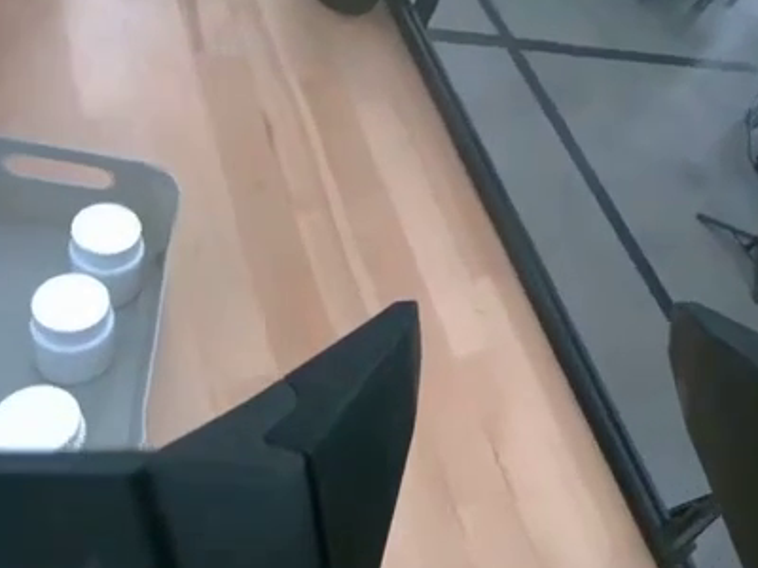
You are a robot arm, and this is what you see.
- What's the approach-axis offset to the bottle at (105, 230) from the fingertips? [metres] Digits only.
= 0.238
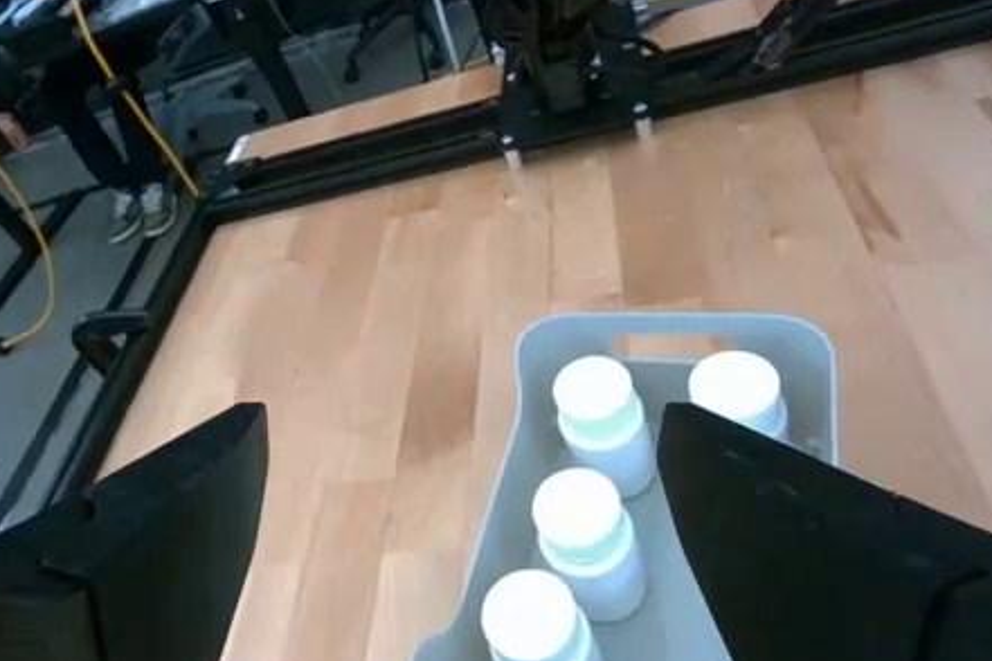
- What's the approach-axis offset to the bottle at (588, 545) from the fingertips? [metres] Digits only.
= 0.146
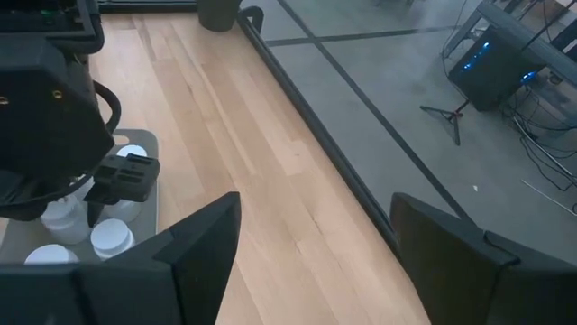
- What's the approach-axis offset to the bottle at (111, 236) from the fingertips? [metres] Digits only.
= 0.177
